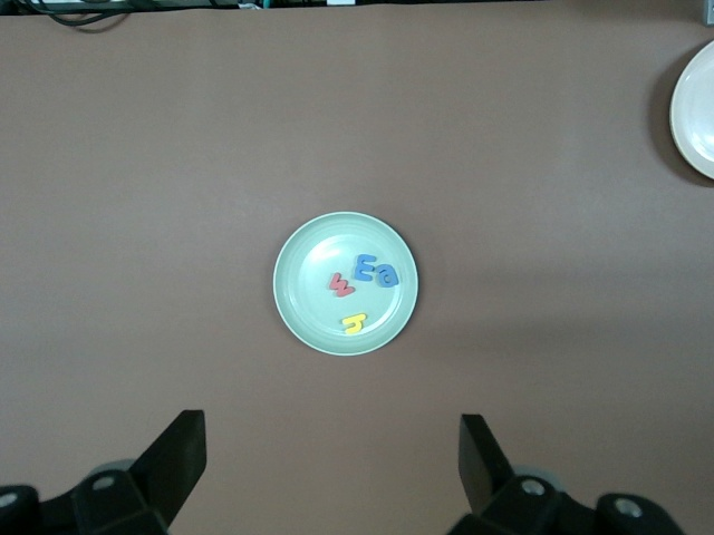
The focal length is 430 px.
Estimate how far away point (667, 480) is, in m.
0.625
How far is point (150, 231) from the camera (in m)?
0.629
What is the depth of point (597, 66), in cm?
59.0
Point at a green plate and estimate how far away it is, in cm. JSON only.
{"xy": [346, 281], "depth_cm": 61.8}
